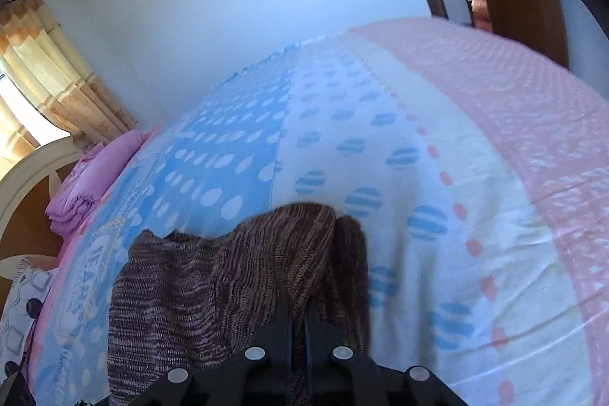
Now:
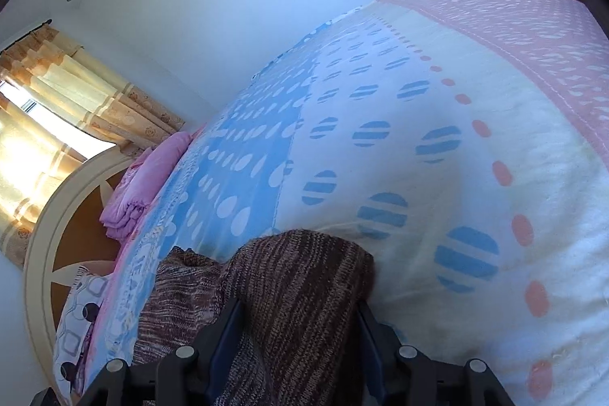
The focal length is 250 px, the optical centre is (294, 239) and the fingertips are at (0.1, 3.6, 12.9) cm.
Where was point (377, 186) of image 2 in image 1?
[358, 183]
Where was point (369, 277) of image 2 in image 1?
[360, 235]
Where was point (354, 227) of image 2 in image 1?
[343, 208]
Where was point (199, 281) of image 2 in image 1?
[194, 254]
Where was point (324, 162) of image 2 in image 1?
[312, 165]
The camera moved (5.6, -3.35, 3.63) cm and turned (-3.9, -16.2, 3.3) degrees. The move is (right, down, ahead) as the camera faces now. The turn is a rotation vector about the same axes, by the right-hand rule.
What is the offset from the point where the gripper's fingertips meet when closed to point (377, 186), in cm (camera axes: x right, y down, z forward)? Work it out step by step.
In image 1: (358, 183)
Lens distortion: small
Corrected for the turn = (358, 183) rotated by (3.9, 16.2, -3.3) degrees = (439, 150)
Disparity in x = 439 - 377 = 62 px
Pixels from centre = 439 - 294 = 145 px
Depth = (focal length * move right - pixels from centre * move ahead) / disparity = (250 * 5.6 - 145 * 3.63) / 62 = (1400 - 526.35) / 62 = 873.65 / 62 = 14.1 cm
Right of the camera ~ 5.0 cm
Down from the camera ~ -3.2 cm
From the fingertips = (right, down, depth) - fingertips = (5.0, -3.2, 14.1) - (0.1, 3.6, 12.9) = (4.9, -6.8, 1.2) cm
Between the fingers? no
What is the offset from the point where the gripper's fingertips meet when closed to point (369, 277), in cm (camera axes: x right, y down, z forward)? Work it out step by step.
In image 1: (360, 235)
Lens distortion: small
Corrected for the turn = (360, 235) rotated by (3.9, 16.2, -3.3) degrees = (444, 210)
Disparity in x = 444 - 369 = 75 px
Pixels from centre = 444 - 294 = 150 px
Depth = (focal length * move right - pixels from centre * move ahead) / disparity = (250 * 5.6 - 150 * 3.63) / 75 = (1400 - 544.5) / 75 = 855.5 / 75 = 11.4 cm
Right of the camera ~ 3.6 cm
Down from the camera ~ 1.8 cm
From the fingertips = (right, down, depth) - fingertips = (3.6, 1.8, 11.4) - (0.1, 3.6, 12.9) = (3.5, -1.8, -1.5) cm
Between the fingers? no
